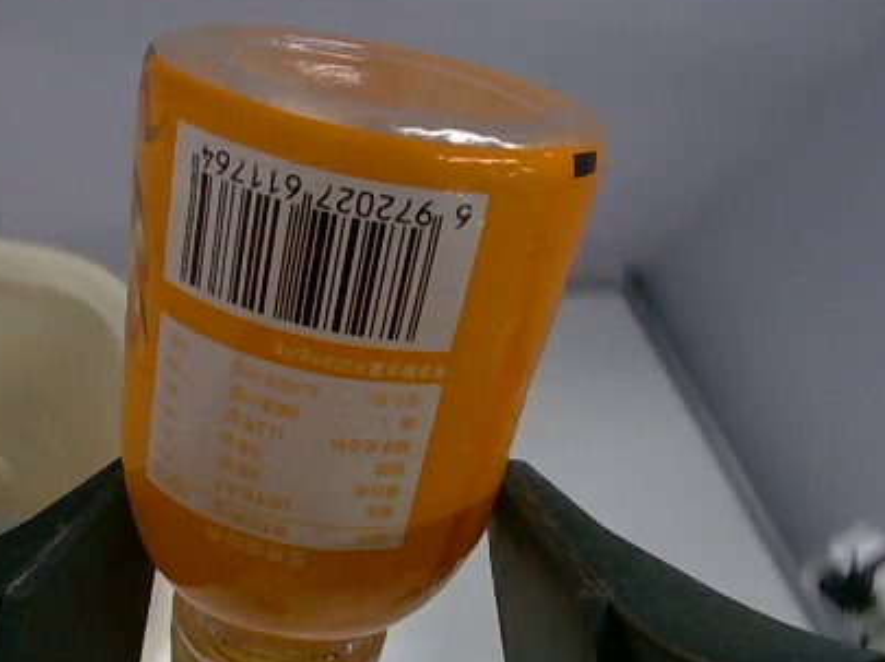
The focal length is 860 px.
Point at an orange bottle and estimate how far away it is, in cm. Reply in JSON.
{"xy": [359, 210], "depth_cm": 8.8}
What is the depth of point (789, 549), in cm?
86.8
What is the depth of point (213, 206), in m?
0.09
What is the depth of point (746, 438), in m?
0.91
